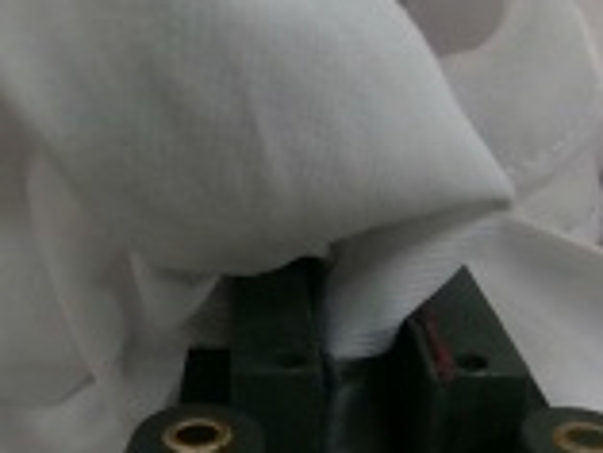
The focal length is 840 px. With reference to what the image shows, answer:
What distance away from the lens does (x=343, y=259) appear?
9.2 centimetres

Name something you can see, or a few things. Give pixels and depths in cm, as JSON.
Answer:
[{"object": "white cloth", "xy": [217, 97], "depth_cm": 7.7}]

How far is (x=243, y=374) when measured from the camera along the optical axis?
75 mm

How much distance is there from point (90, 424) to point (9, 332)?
0.71 inches

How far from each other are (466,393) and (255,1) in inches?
1.55

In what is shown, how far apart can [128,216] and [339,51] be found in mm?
27

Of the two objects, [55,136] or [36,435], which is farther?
[36,435]

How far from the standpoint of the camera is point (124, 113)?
79 mm

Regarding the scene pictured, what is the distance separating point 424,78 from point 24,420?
72 millimetres

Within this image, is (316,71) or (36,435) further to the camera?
(36,435)

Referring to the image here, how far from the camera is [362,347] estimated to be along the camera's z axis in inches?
3.49

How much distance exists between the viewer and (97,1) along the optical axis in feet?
0.247

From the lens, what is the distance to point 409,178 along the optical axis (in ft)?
0.280

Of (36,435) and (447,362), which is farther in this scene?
(36,435)

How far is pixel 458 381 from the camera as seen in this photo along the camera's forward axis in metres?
0.073

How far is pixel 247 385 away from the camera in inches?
2.94

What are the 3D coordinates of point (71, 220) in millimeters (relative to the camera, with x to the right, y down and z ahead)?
(-26, -1, 95)

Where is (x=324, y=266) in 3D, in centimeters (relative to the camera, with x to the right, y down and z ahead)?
(0.2, 0.5, 9.5)
